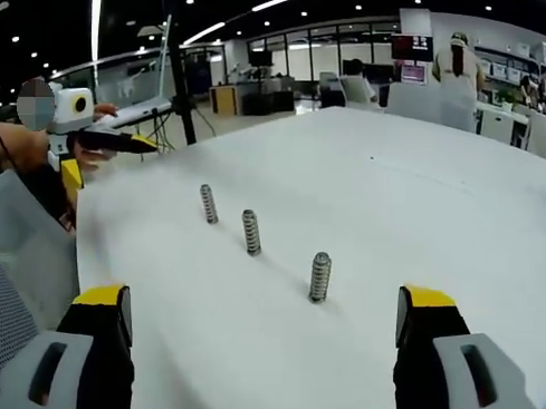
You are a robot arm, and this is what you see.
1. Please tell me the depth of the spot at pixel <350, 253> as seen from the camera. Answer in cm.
It's roughly 26 cm from the lens.
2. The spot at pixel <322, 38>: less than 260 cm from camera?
nope
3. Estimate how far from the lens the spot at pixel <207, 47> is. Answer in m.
Looks like 5.25 m.
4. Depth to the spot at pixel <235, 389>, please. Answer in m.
That's 0.14 m.
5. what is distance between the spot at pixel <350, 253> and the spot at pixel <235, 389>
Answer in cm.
Best guess: 19 cm.
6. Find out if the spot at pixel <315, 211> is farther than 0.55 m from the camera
nope
